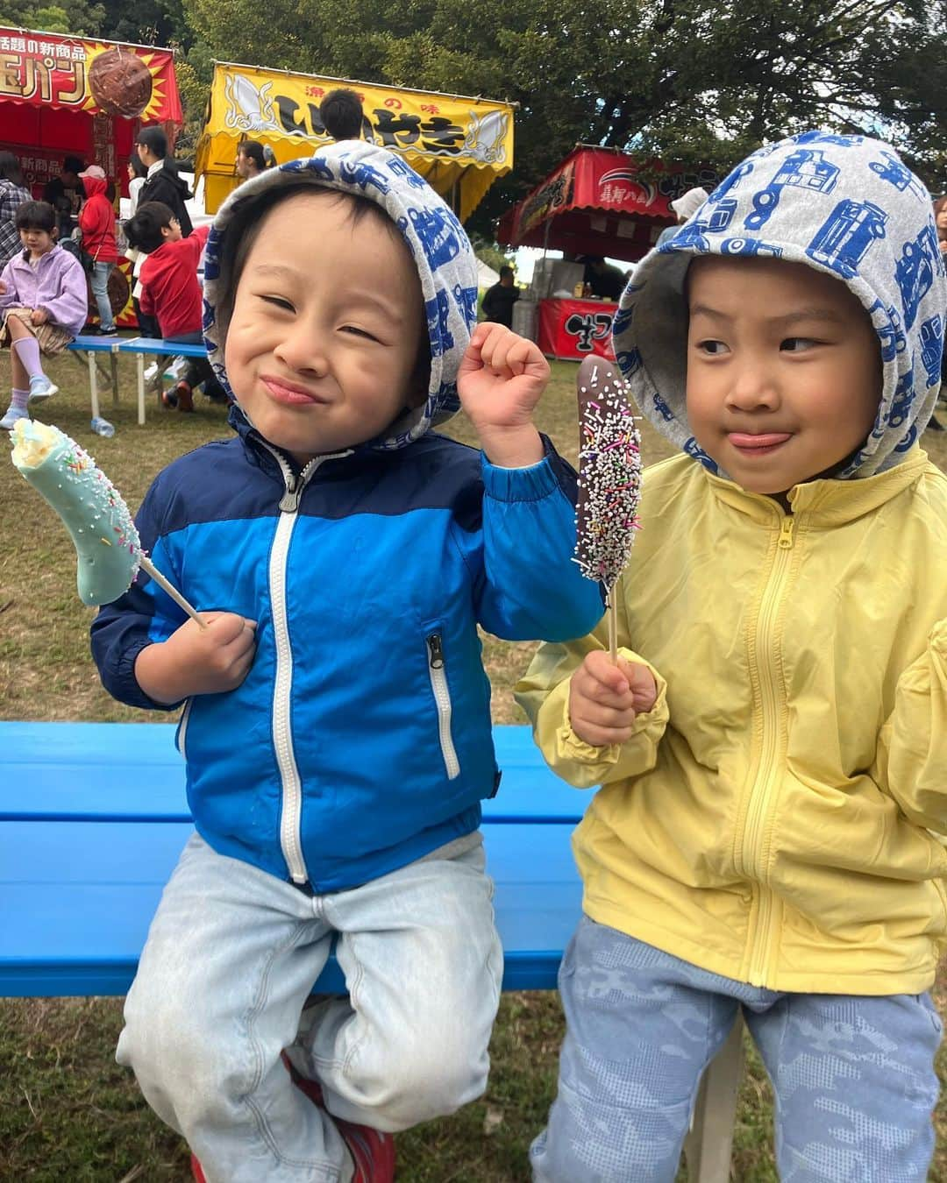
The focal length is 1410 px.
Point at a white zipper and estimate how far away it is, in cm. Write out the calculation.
Pixel: (284, 662)
Edges: (284, 460), (295, 882)
Span in pixels = √((295 - 284)² + (882 - 460)²) = 422 px
Actual span ≈ 26.7 cm
Depth = focal length × actual span / span in pixels = 1410 × 26.7 / 422 = 89.2 cm
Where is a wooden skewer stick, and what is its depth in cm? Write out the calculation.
Pixel: (171, 589)
Edges: (139, 557), (205, 627)
Span in pixels = √((205 - 139)² + (627 - 557)²) = 96 px
Actual span ≈ 5.4 cm
Depth = focal length × actual span / span in pixels = 1410 × 5.4 / 96 = 79.3 cm
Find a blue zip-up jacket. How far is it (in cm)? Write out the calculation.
Pixel: (352, 591)
Edges: (317, 888), (406, 166)
Span in pixels = √((406 - 317)² + (888 - 166)²) = 727 px
Actual span ≈ 46.2 cm
Depth = focal length × actual span / span in pixels = 1410 × 46.2 / 727 = 89.6 cm
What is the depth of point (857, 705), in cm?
84.8
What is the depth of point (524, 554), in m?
0.821
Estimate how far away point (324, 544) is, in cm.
89.3
